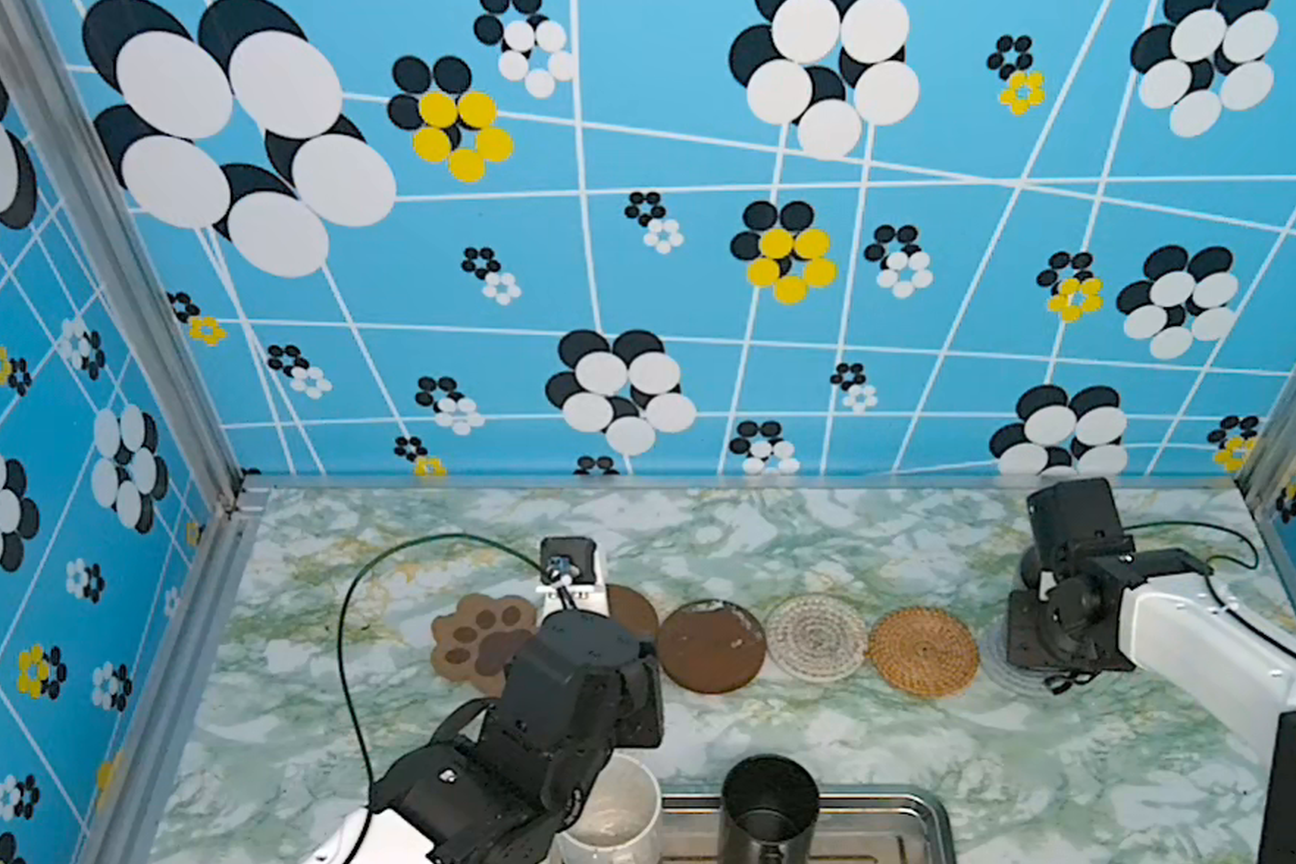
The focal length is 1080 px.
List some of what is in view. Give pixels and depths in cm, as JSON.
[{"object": "black metal mug", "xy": [770, 804], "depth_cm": 91.8}, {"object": "multicolour woven round coaster", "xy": [813, 639], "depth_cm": 108.5}, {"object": "tan rattan round coaster", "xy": [922, 651], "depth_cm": 108.0}, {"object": "white ceramic mug", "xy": [622, 823], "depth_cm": 95.0}, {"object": "rusty brown round coaster", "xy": [711, 644], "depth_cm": 108.9}, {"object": "dark brown round wooden coaster", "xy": [629, 610], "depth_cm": 111.3}]
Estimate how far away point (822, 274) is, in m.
1.07
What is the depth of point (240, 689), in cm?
106.3
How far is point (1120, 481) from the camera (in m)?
1.26
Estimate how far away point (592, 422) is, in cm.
120.9
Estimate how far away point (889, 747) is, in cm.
101.5
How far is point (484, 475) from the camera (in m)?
1.23
